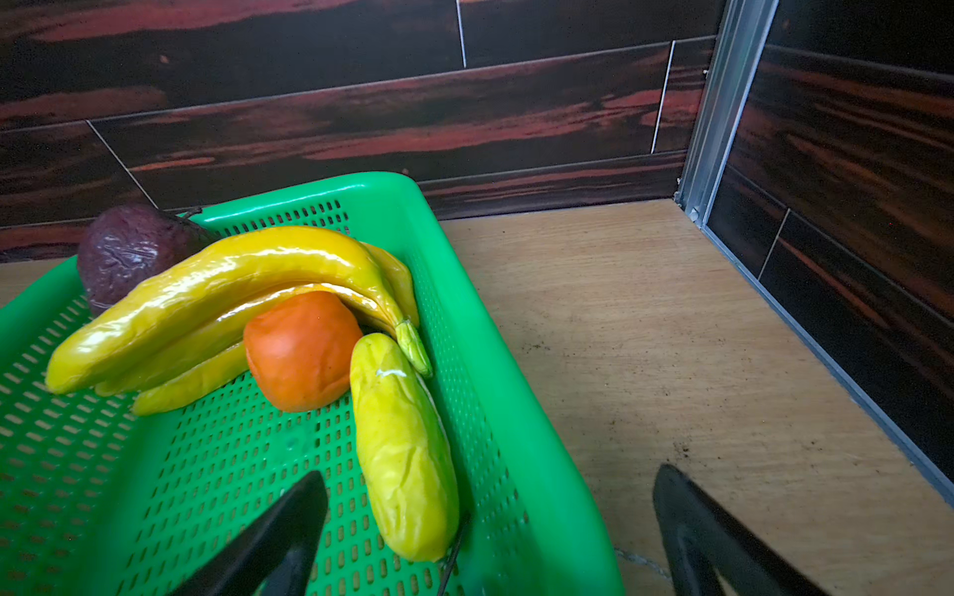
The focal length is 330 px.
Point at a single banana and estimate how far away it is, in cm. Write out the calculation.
Position in the image: (403, 448)
Edge pixels: (358, 458), (445, 434)
Span in pixels = √((445 − 358)² + (458 − 434)²) = 90 px
Actual span ≈ 4.2 cm
Distance from the camera = focal length × actual span / span in pixels = 330 × 4.2 / 90 = 15.4 cm
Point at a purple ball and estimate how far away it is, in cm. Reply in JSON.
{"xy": [123, 252], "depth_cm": 20.5}
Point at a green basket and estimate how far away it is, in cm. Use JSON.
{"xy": [516, 465], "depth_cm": 10.9}
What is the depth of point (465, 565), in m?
0.156
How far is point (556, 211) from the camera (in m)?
0.425
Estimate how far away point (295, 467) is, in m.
0.204
